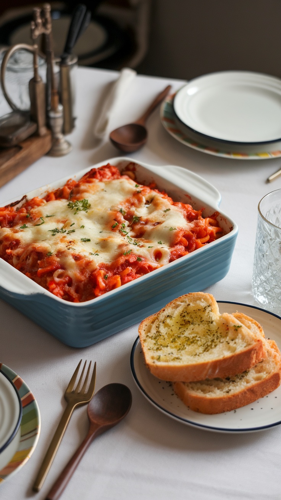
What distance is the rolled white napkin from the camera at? 52.5 inches
